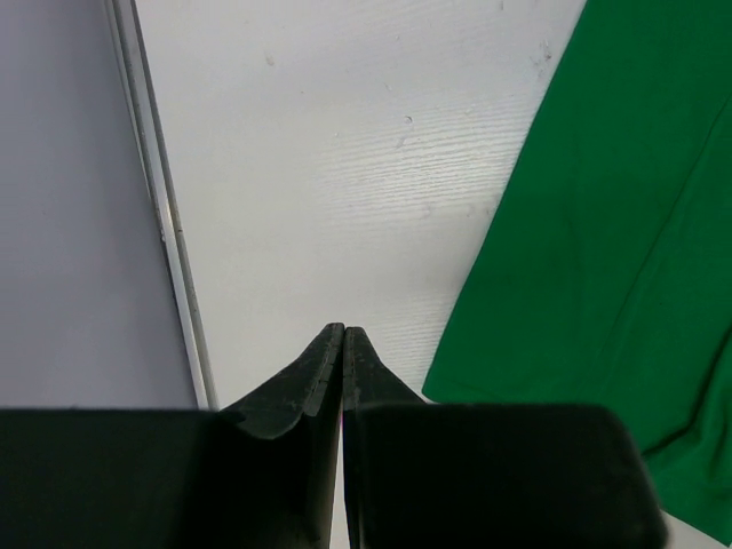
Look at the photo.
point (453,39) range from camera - 29.4 centimeters.
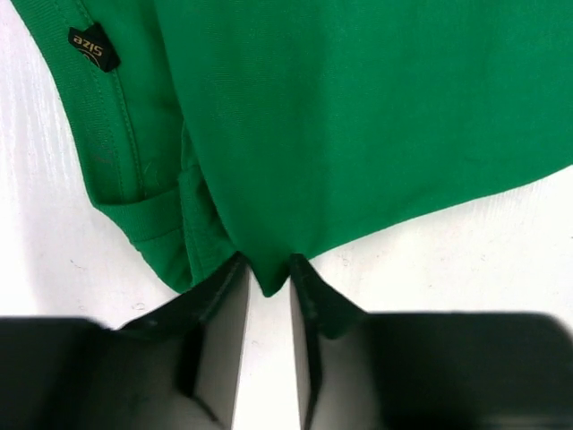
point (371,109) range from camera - 15.9 centimeters.
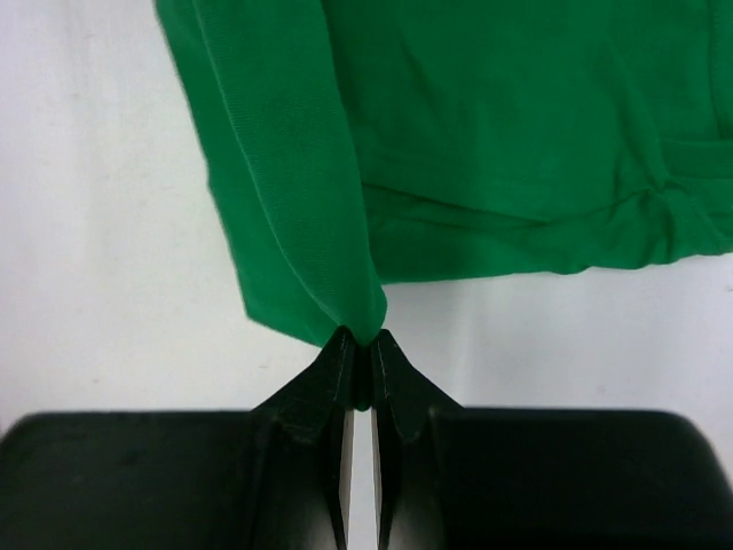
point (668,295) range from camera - 24.0 centimeters.
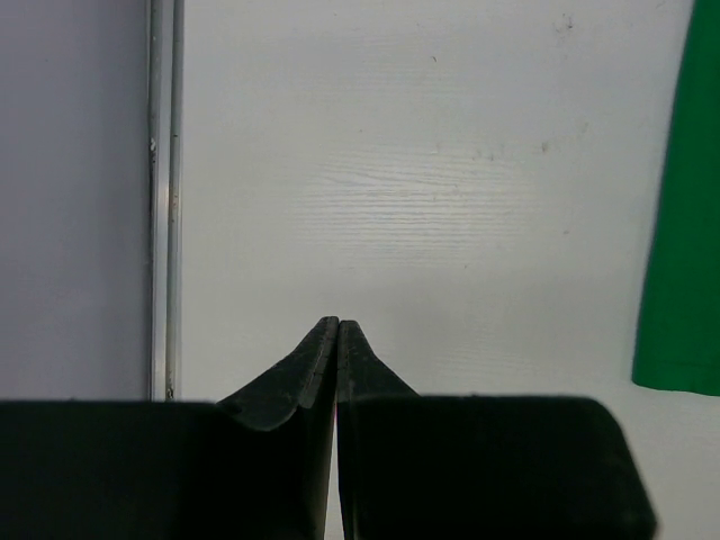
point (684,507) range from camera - 31.6 centimeters.
